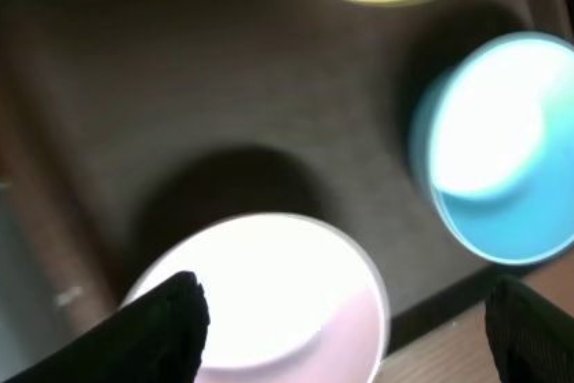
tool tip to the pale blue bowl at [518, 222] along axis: 6 in
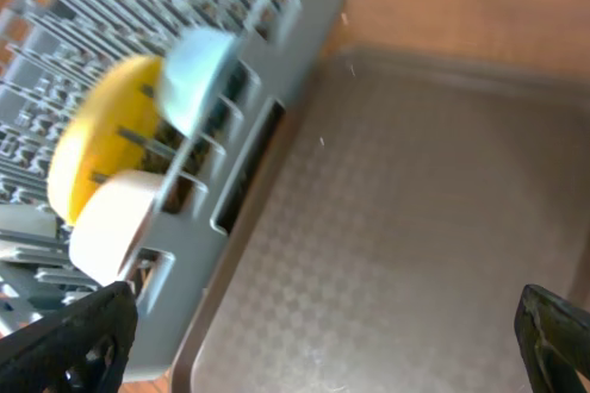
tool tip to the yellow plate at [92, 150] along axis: 10 in
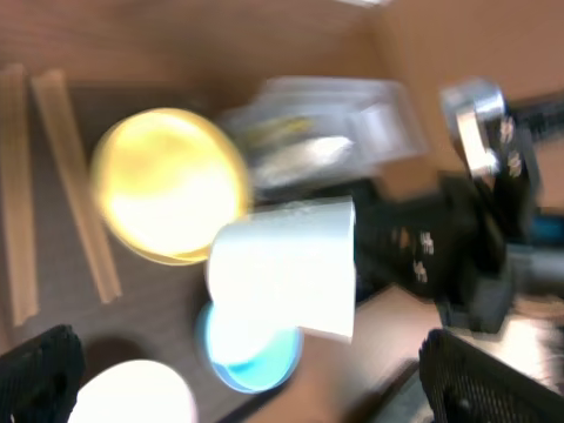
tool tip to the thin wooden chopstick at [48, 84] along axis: 14 in
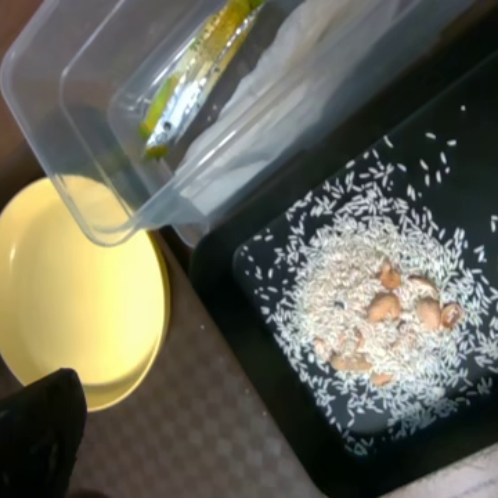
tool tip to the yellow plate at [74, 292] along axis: 10 in
